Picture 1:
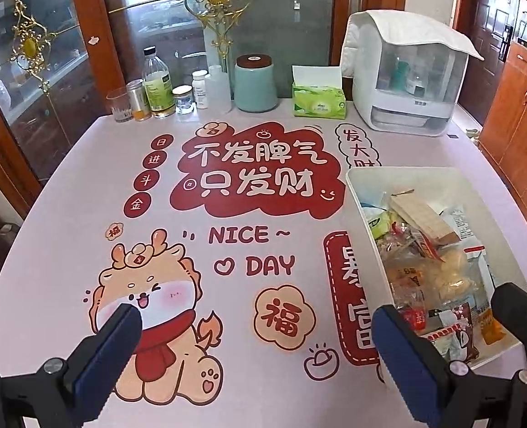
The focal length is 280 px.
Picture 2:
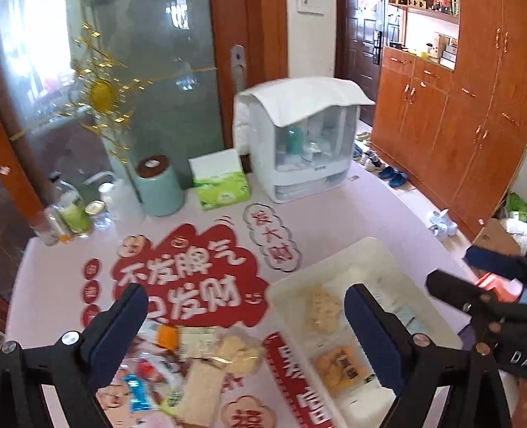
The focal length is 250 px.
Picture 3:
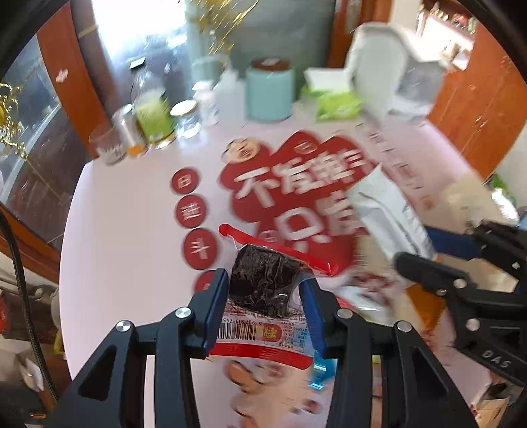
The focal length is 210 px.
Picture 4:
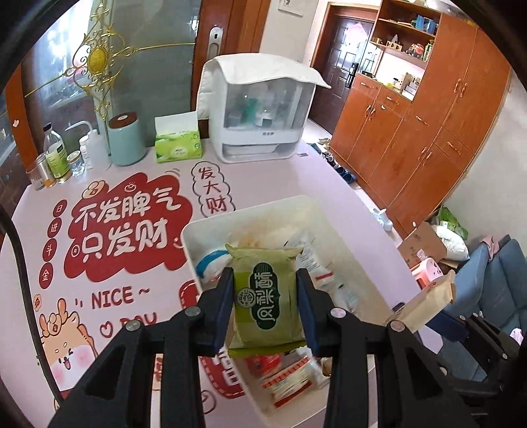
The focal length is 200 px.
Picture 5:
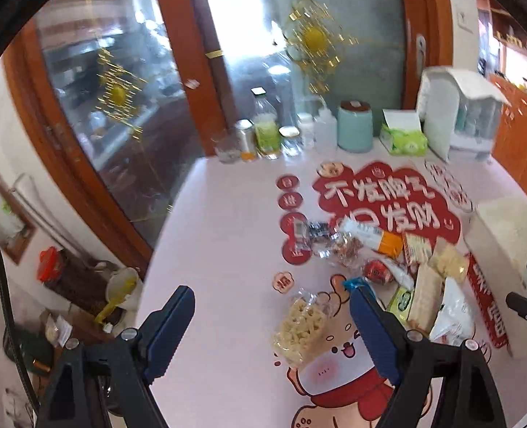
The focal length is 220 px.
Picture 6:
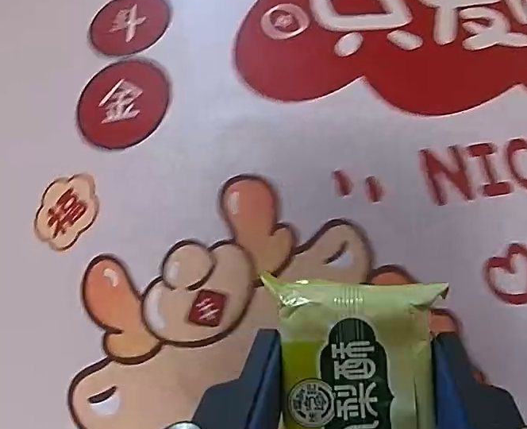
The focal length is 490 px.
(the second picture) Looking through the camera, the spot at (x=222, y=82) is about 570mm away.
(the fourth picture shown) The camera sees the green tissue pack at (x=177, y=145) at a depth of 480mm.
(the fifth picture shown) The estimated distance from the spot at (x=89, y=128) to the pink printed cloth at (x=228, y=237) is 732mm.
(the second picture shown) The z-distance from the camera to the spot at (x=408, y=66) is 1486mm.
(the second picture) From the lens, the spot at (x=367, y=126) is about 2685mm away.
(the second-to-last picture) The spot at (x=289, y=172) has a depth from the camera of 567mm.
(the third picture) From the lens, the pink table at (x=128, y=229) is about 273mm away.
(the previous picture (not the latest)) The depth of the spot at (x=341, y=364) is 244mm.
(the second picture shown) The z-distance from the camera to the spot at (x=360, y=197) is 675mm.
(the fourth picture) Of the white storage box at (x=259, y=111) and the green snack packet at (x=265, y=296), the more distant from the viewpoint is the white storage box.
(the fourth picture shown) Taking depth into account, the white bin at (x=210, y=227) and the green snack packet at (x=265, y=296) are 228mm apart.
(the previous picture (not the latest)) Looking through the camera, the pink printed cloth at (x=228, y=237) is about 451mm away.
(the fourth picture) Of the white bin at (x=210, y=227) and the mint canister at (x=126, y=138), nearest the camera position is the white bin.
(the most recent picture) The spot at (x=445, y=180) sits 223mm from the camera.
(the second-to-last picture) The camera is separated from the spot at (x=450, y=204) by 394mm.
